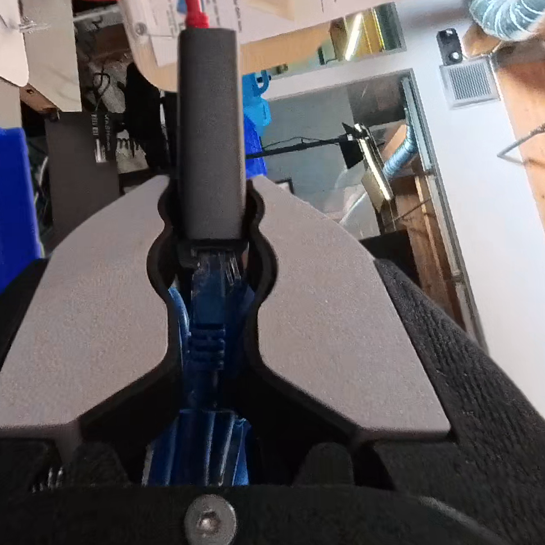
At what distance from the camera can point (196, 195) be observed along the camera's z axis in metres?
0.107

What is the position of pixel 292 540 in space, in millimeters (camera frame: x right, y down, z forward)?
(1, 28, 54)

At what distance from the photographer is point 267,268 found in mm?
95

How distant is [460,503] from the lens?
0.209 feet

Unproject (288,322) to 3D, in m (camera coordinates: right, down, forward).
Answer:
(0.002, 0.008, 0.083)

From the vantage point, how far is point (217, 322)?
0.115 metres

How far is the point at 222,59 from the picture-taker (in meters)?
0.109

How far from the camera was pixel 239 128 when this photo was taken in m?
0.110

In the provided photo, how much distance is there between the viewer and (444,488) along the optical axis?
65 mm

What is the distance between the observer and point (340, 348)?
8.0cm

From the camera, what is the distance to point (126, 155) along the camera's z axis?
88.33 inches

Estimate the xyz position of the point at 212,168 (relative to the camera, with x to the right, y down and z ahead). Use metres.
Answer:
(-0.016, -0.026, 0.108)
